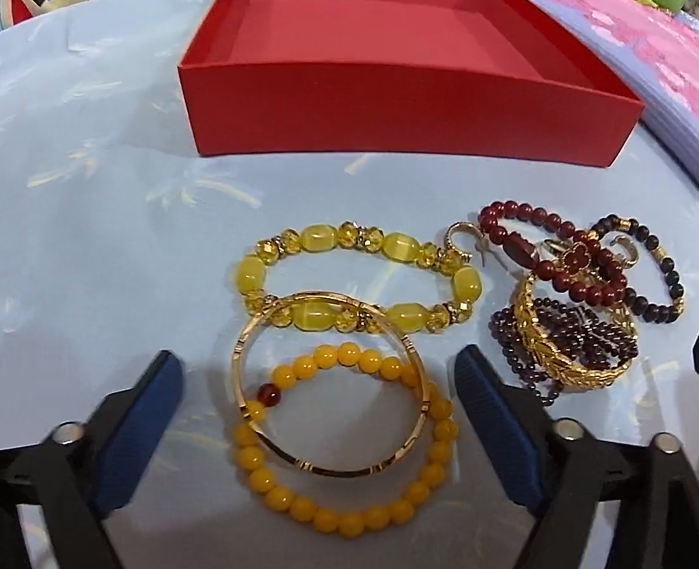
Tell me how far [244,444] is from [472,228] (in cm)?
11.9

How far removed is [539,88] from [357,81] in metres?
0.085

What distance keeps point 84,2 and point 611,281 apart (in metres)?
0.461

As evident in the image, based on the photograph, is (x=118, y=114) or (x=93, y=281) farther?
(x=118, y=114)

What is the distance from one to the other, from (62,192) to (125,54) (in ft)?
0.513

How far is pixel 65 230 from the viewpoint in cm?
14.2

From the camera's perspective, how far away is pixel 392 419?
118mm

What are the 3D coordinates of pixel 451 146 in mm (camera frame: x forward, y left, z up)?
(177, -50, 66)

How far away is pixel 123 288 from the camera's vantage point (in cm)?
13.1

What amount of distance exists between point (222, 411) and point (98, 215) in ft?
0.350

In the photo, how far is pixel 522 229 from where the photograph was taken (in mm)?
163

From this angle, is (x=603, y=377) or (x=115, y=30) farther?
(x=115, y=30)

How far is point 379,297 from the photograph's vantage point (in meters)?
0.140

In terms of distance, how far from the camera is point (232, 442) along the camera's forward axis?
0.109m

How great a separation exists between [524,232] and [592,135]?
7.9 centimetres

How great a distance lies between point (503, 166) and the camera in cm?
18.3

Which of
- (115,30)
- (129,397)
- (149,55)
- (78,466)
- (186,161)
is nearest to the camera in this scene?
(78,466)

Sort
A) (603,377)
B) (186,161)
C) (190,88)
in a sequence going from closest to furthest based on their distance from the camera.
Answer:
(603,377) < (190,88) < (186,161)

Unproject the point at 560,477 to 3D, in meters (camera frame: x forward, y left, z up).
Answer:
(0.061, -0.041, -0.038)

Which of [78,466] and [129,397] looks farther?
[129,397]

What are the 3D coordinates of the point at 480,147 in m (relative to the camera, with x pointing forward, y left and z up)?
(0.178, -0.066, 0.066)

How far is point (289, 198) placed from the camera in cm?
16.0

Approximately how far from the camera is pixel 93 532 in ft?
0.142
